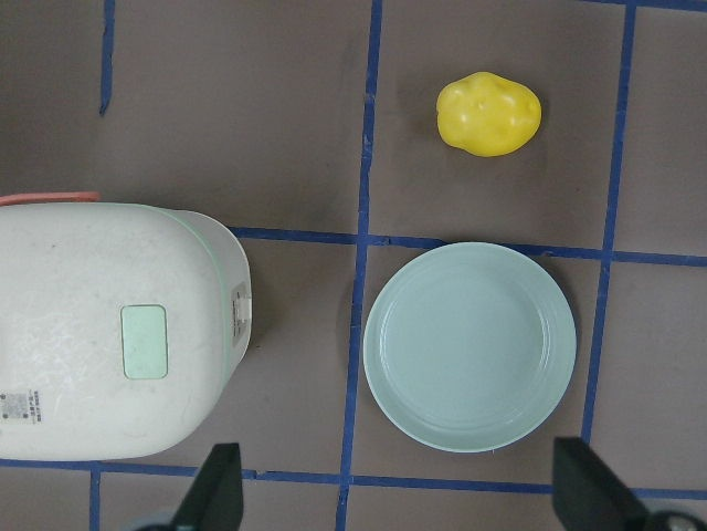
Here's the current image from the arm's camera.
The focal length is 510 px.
Operator: How far away from the viewer does point 173,173 sit in cm?
Robot: Approx. 48.2 cm.
Operator: How far away from the viewer does point 663,320 sit in cm?
Robot: Approx. 50.7 cm.
Operator: How far away from the viewer does point 59,96 sit in cm?
Robot: Approx. 47.3 cm.
Operator: How far away from the viewer does point 50,388 sit in cm?
Robot: Approx. 30.6 cm.
